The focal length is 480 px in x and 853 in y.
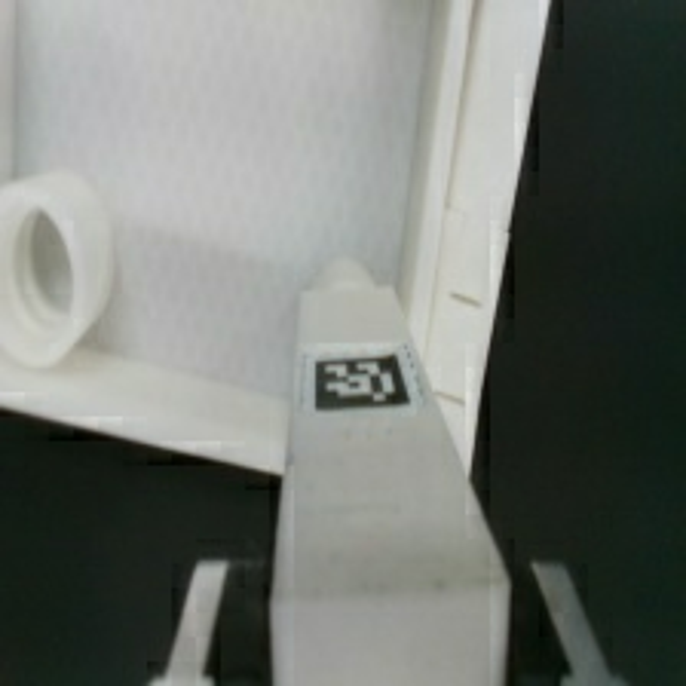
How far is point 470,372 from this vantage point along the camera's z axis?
168 millimetres

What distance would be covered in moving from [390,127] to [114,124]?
0.325 feet

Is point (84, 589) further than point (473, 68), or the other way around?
point (84, 589)

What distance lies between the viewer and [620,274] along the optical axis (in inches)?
7.71

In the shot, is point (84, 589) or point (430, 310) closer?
point (430, 310)

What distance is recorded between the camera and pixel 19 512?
0.194 metres

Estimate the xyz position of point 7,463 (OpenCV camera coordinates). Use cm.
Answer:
(-13.4, 2.8, 19.1)

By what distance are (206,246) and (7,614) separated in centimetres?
12.4

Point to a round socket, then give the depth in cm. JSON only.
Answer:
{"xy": [38, 261], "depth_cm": 17.6}

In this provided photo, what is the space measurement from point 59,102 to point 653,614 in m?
0.274

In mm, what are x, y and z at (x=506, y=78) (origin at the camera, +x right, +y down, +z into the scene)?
(50, -46, 154)

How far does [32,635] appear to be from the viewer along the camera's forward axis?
0.203 m

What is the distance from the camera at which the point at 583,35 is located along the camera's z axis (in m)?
0.181

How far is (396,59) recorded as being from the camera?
176mm

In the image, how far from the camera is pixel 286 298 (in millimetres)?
186

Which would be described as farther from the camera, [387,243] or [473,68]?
[387,243]

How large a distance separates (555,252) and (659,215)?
4.3cm

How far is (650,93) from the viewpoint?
0.610ft
